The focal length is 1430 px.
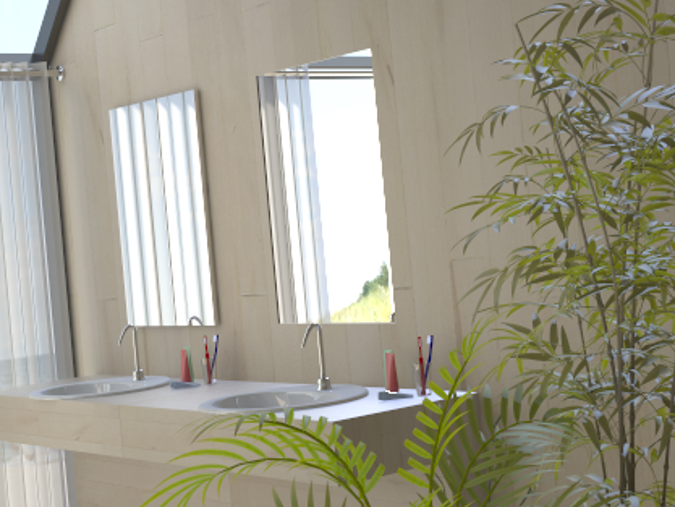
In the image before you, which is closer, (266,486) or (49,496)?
(266,486)

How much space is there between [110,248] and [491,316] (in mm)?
2292

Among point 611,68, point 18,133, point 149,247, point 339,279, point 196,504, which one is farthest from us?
point 18,133

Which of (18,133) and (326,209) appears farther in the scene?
(18,133)

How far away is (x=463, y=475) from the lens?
279cm

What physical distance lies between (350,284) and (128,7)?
67.0 inches

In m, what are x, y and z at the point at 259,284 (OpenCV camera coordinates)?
(-0.27, 0.11, 5.10)

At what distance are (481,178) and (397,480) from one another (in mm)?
952

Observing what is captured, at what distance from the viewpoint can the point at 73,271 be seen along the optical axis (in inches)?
246

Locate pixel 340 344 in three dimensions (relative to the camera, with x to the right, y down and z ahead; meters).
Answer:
(0.01, 0.30, 4.74)

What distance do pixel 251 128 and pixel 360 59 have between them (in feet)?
2.18

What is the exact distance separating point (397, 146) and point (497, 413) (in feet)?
2.90

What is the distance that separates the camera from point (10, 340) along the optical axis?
6.00 m

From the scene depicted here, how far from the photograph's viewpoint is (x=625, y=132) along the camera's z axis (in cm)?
300

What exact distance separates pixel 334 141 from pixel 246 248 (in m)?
0.66

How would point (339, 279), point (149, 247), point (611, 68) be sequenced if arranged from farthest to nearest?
point (149, 247) > point (339, 279) > point (611, 68)

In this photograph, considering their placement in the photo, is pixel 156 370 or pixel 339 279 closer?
pixel 339 279

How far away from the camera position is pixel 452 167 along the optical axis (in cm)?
422

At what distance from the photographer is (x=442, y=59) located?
13.8ft

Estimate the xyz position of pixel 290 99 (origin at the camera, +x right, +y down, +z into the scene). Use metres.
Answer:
(-0.16, -0.52, 4.87)

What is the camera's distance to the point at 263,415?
2.38 m

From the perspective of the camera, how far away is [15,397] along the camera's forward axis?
218 inches

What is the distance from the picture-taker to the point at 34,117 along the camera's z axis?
616 centimetres
